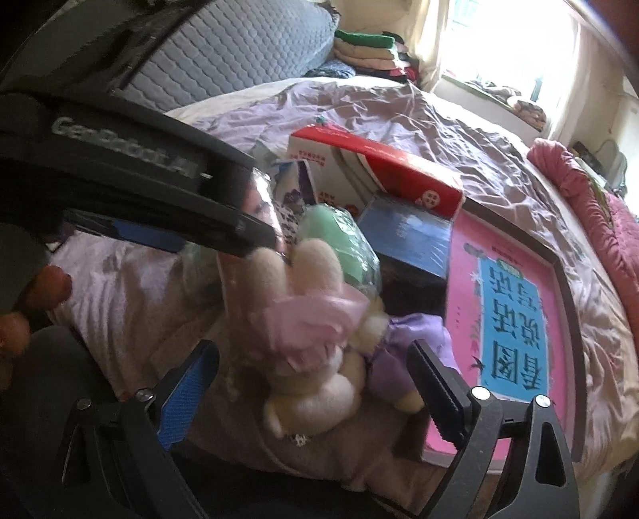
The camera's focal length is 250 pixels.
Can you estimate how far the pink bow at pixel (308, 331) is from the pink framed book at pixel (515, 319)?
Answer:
23.7 cm
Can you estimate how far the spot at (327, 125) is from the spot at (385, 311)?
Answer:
42.0 cm
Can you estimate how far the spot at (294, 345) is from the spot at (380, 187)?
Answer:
17.0 cm
